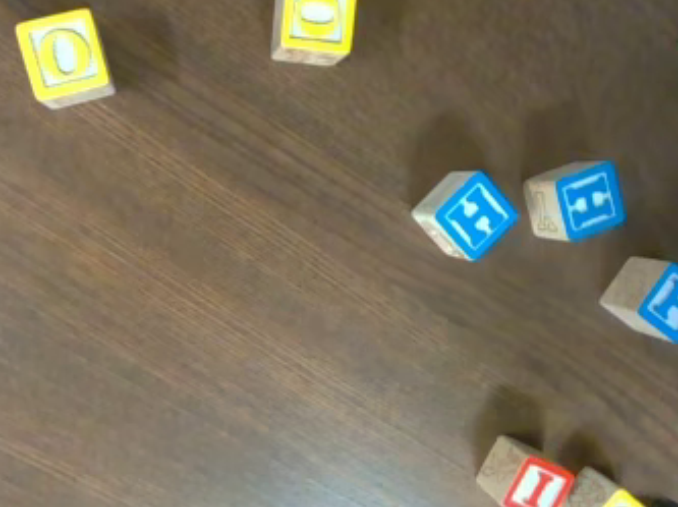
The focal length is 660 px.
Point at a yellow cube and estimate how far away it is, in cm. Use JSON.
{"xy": [62, 51], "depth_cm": 26.2}
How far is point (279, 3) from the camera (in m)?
0.28
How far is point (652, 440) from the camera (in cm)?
36.9
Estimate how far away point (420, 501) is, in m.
0.36
